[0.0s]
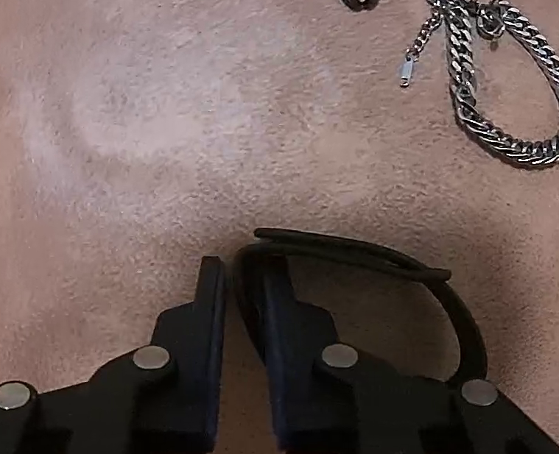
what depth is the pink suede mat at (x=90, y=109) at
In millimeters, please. 128 mm
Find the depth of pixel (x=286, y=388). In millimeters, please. 80 mm
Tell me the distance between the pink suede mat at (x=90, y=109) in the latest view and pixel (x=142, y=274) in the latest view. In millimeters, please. 54 mm
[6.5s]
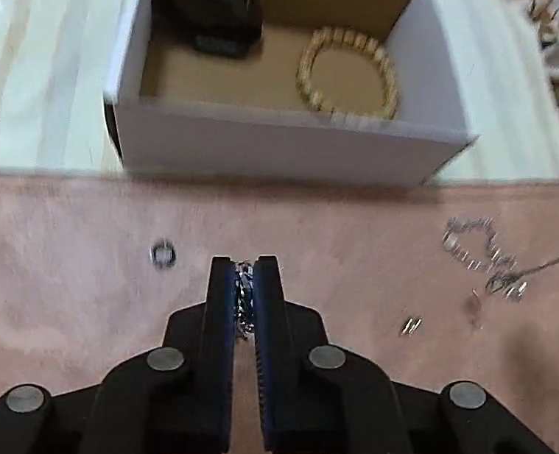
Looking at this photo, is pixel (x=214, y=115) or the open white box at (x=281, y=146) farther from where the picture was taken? the open white box at (x=281, y=146)
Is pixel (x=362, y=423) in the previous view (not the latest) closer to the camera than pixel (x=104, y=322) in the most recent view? yes
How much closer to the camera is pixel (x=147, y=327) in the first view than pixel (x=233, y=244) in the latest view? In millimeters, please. 113 mm
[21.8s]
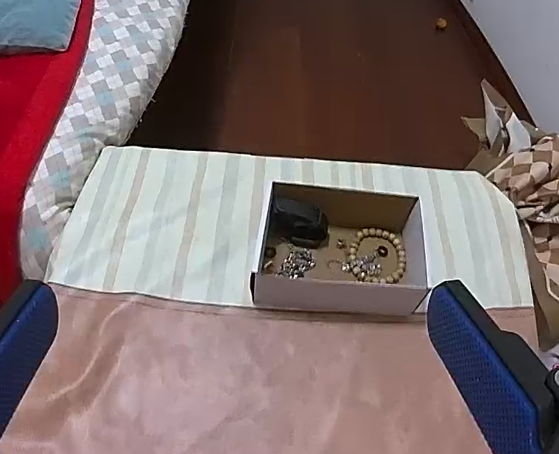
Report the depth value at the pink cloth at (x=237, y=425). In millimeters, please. 415 mm
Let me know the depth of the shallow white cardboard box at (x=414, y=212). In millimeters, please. 513 mm
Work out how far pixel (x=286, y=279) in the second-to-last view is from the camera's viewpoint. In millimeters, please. 245 mm
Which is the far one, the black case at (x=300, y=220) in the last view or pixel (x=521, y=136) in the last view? pixel (x=521, y=136) in the last view
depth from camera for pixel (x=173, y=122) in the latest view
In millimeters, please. 1270 mm
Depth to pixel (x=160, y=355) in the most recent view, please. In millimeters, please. 449 mm
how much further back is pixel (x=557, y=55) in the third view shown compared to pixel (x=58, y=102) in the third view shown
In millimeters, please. 493 mm
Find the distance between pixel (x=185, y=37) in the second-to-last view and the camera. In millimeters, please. 264 mm
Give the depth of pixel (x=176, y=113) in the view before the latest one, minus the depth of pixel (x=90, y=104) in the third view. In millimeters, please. -445 mm
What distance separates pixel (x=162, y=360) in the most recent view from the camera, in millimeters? 446 mm
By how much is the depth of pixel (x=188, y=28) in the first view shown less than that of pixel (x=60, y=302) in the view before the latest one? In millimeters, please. 83 mm
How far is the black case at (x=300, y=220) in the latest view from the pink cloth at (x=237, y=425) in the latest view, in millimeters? 233 mm
